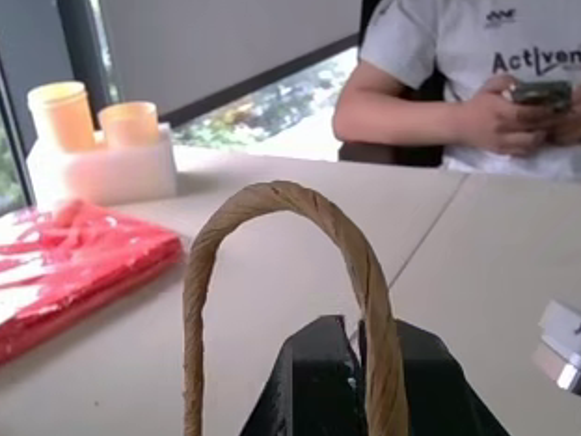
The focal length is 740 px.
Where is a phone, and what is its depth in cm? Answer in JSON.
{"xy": [552, 95], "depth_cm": 90.3}
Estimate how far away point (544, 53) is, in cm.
104.1
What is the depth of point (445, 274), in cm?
55.6
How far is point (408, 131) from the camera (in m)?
1.06
